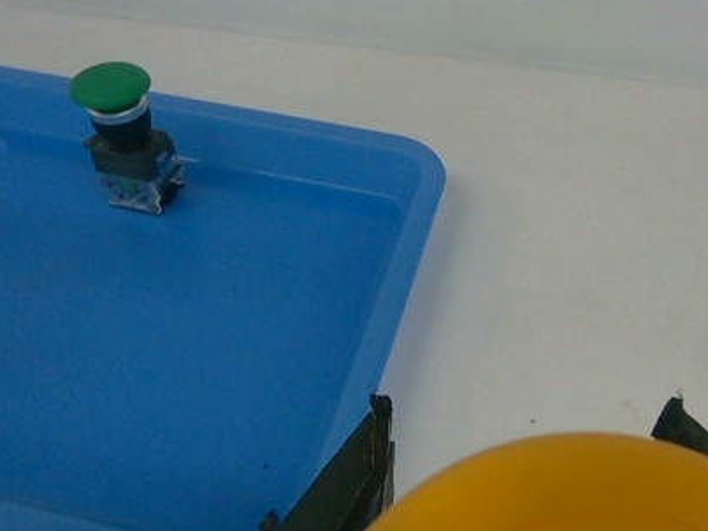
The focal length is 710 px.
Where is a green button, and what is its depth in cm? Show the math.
Position in the image: (108, 87)
Opposite edges: (71, 87), (148, 87)
Size in the image = 148 - 71 = 77 px
Actual size: about 3.7 cm
Distance from the camera = focal length * actual size / size in the image = 710 * 3.7 / 77 = 34.1 cm
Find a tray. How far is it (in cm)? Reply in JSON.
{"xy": [116, 382], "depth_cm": 31.3}
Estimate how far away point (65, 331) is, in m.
0.331
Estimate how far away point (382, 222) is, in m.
0.397
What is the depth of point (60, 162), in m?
0.413
